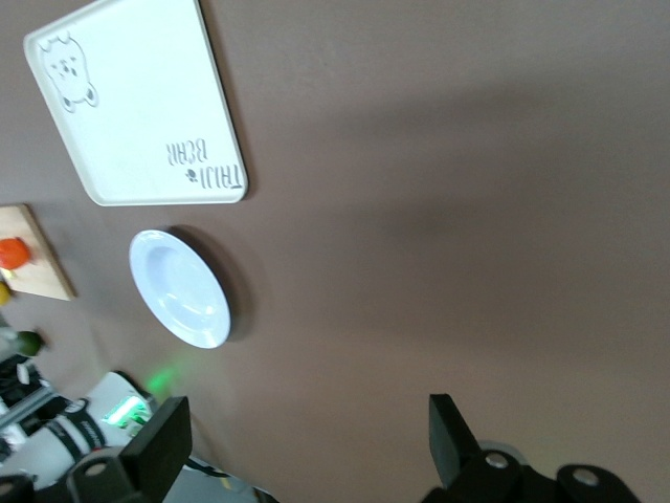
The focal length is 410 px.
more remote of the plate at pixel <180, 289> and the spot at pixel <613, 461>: The plate at pixel <180, 289>.
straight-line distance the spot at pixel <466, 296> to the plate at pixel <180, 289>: 19.4 in.
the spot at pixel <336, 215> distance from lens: 18.7 in.
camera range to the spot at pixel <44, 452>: 34.7 in.
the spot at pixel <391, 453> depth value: 24.3 in.
